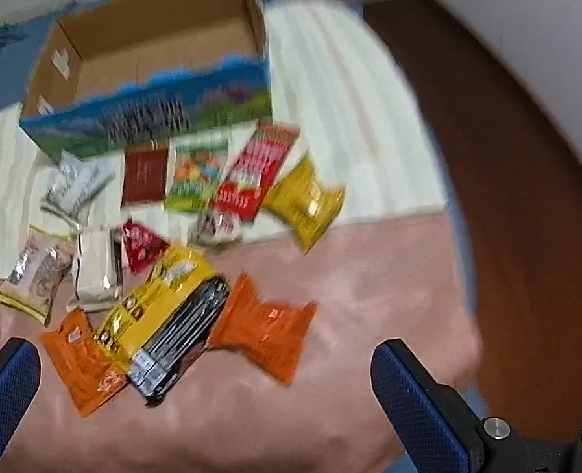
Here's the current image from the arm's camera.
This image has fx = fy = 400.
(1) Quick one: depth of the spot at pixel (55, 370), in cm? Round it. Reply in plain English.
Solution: Around 42cm.
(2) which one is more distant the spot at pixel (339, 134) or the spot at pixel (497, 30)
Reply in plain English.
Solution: That's the spot at pixel (497, 30).
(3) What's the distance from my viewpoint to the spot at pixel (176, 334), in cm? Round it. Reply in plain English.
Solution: I'd estimate 43cm.
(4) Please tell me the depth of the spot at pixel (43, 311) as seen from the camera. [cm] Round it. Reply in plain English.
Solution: The depth is 43cm.
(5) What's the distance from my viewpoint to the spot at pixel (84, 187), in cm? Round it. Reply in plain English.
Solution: Looks like 49cm.
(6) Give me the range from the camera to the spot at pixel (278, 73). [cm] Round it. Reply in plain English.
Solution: The spot at pixel (278, 73) sits about 61cm away.
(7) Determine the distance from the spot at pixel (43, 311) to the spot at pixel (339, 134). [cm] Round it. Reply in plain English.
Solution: About 47cm apart.
